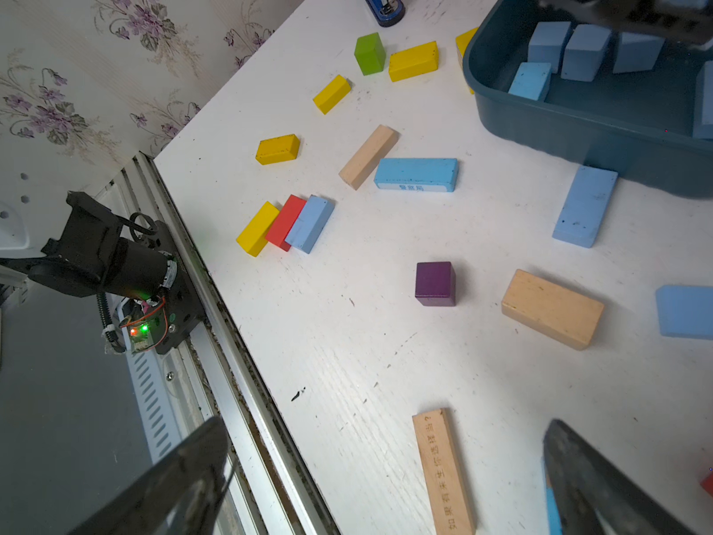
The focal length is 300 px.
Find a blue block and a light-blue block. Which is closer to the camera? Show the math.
Blue block: at (588, 199), depth ≈ 24.2 cm
Light-blue block: at (692, 316), depth ≈ 19.5 cm
Compare the depths: 19.5 < 24.2
Closer to the camera: light-blue block
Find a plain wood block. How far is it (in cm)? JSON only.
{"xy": [543, 305], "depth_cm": 21.3}
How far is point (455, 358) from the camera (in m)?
0.250
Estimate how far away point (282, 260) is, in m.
0.352
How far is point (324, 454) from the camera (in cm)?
26.1
